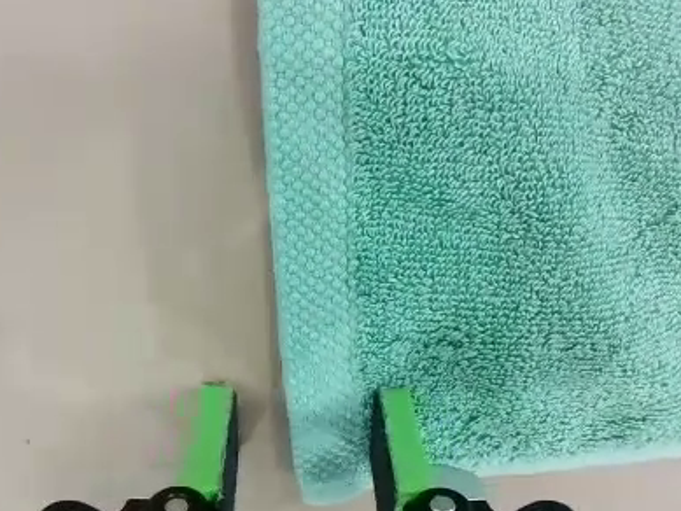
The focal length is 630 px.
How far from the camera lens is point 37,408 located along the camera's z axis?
0.15 m

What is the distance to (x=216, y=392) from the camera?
0.14m

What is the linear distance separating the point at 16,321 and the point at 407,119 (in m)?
0.10

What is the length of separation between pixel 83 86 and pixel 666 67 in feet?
0.42

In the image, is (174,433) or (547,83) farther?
(174,433)

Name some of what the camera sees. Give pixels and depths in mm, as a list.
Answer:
- towel (545, 126): 131 mm

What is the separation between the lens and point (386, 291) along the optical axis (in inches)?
5.57

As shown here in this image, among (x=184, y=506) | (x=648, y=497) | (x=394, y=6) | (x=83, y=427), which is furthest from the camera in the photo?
(x=648, y=497)

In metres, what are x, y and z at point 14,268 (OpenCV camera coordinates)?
(-0.075, 0.003, 0.133)

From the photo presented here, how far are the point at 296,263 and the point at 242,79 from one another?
0.04 metres

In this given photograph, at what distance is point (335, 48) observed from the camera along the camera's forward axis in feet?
0.40

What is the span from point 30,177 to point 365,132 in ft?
0.24

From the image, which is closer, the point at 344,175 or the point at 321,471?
the point at 344,175

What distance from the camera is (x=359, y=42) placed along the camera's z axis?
4.78 inches

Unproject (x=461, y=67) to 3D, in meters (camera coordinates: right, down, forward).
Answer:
(0.025, -0.039, 0.125)

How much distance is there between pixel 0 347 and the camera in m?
0.14

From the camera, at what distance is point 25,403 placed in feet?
0.48

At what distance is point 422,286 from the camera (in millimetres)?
142
